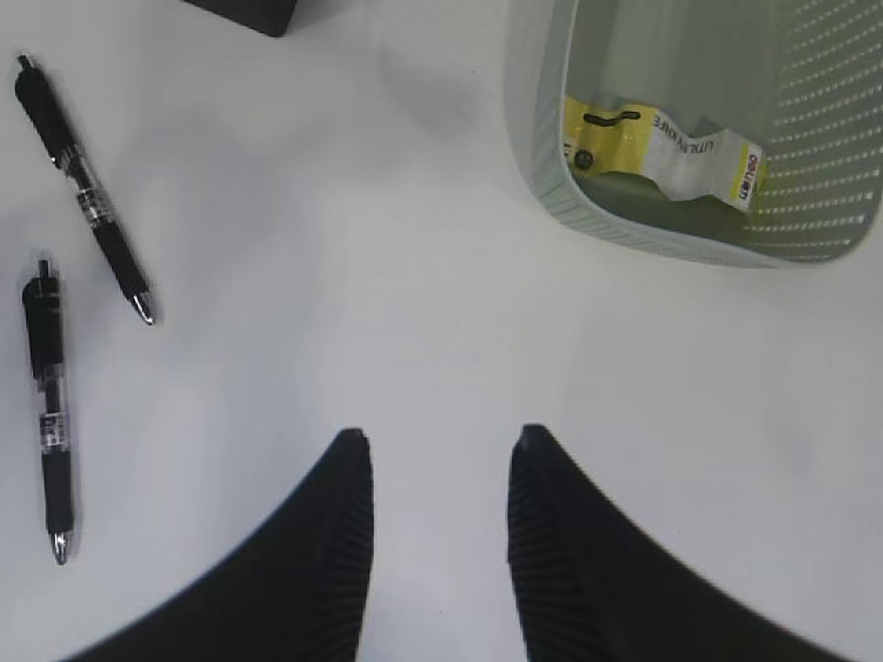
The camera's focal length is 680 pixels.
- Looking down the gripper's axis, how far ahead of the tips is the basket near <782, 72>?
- 30.2 cm
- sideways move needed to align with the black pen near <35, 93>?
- 19.3 cm to the left
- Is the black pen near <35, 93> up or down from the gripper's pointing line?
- up
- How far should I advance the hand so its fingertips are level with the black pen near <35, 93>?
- 25.4 cm
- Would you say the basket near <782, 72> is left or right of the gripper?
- right
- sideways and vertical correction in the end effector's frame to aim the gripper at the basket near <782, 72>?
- 20.1 cm to the right / 3.3 cm up
